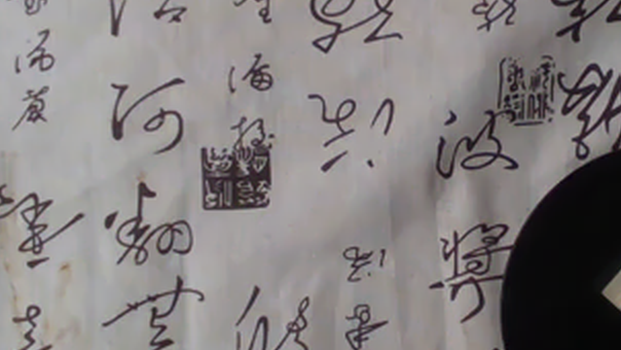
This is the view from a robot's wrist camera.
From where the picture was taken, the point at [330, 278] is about 42.3 cm away.
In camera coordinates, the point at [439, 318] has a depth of 41.7 cm.
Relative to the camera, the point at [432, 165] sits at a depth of 41.5 cm.
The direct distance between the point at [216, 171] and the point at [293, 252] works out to 5.0 cm.
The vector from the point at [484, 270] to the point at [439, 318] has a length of 3.0 cm.
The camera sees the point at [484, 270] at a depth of 41.5 cm.
